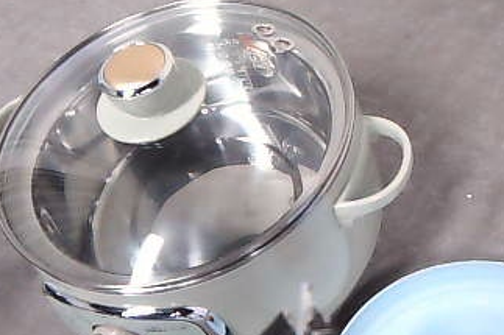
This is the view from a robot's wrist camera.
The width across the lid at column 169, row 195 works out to 23.8 centimetres.
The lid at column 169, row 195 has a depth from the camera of 57.3 centimetres.
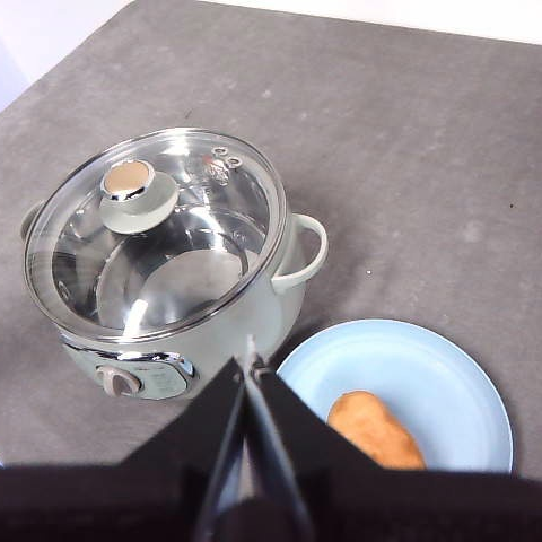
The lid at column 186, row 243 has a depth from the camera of 57.5 centimetres.
